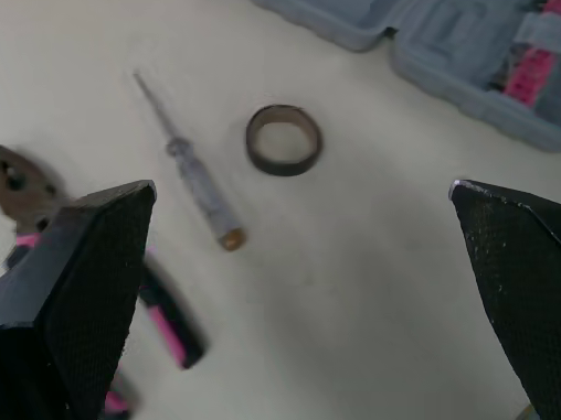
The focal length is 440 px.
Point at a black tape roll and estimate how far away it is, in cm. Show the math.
Position in the image: (292, 115)
Edge pixels: (245, 140), (321, 140)
Size in the image = 321 − 245 = 76 px
Actual size ≈ 4.3 cm
Depth = focal length × actual size ÷ size in the image = 440 × 4.3 ÷ 76 = 24.9 cm
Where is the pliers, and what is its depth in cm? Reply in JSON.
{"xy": [27, 195], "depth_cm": 21.9}
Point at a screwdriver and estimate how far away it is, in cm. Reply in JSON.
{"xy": [228, 230], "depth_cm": 21.6}
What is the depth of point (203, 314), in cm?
20.6
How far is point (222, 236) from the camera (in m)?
0.216
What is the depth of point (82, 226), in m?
0.070
